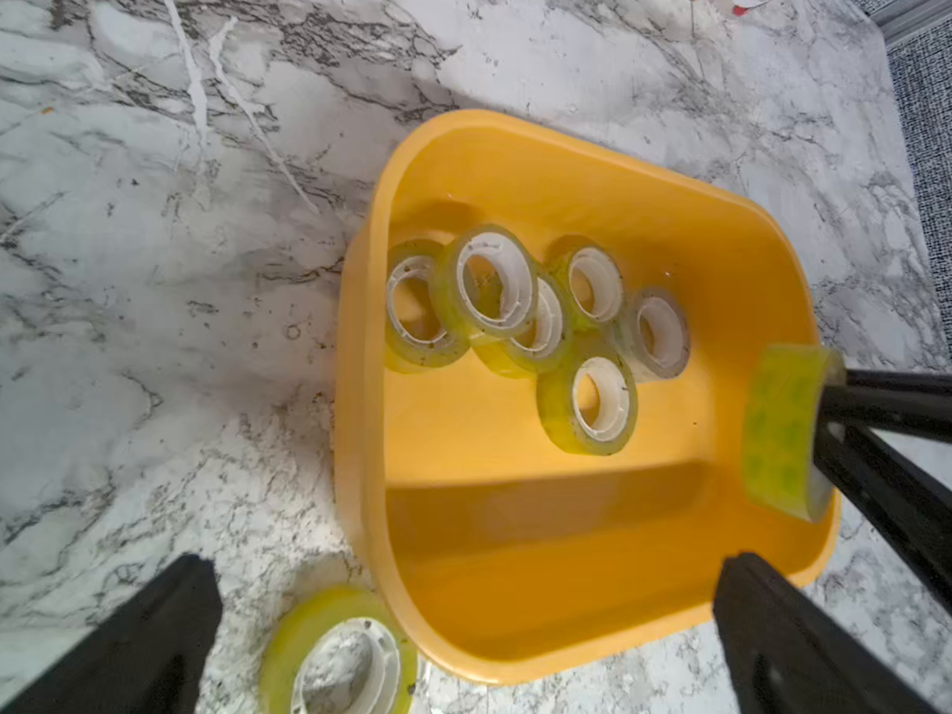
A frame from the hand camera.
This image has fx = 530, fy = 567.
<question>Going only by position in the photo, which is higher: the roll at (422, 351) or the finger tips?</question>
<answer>In the photo, the roll at (422, 351) appears higher than the finger tips.</answer>
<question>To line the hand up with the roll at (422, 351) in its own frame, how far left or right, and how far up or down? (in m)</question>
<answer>The gripper should go 0.012 m left and 0.022 m down.</answer>
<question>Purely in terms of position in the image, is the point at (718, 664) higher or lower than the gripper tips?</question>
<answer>In the image, the point at (718, 664) appears lower than the gripper tips.</answer>
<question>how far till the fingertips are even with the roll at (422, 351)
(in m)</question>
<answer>Around 0.099 m forward.</answer>
